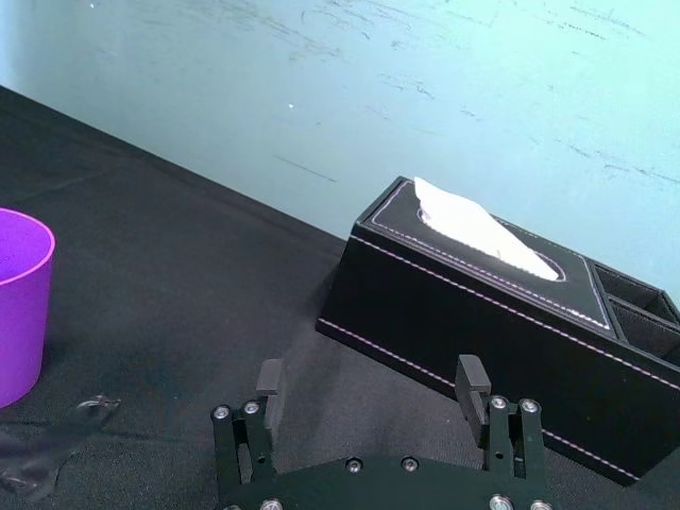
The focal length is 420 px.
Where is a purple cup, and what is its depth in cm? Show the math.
Position in the image: (27, 241)
Endpoints: (27, 216), (27, 392)
Apparent span = 392 - 216 = 176 px
Real span ≈ 8.7 cm
Distance = focal length × real span / apparent span = 420 × 8.7 / 176 = 20.8 cm
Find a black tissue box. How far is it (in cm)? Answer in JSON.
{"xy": [584, 342], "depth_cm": 24.4}
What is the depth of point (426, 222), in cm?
29.7
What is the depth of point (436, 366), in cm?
29.0
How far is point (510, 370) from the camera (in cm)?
27.0
